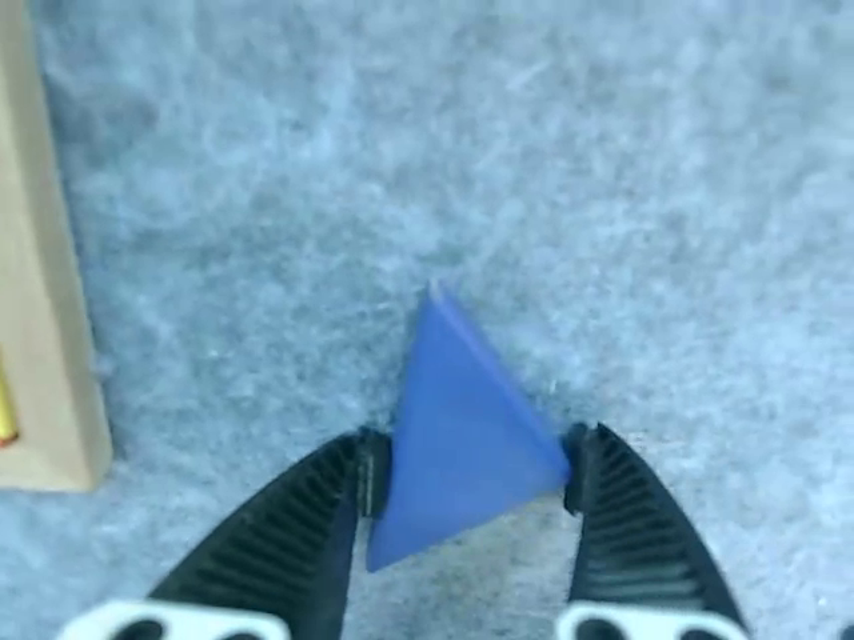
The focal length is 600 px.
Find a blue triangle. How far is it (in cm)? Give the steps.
Location: (475, 454)
Endpoints: (395, 425), (567, 462)
Size in the image = sqrt((567 - 395)^2 + (462 - 425)^2) = 176 px
Actual size ≈ 3.2 cm
Distance = focal length * actual size / size in the image = 600 * 3.2 / 176 = 10.9 cm
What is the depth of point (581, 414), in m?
0.111
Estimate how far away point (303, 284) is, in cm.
9.7
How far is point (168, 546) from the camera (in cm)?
12.6
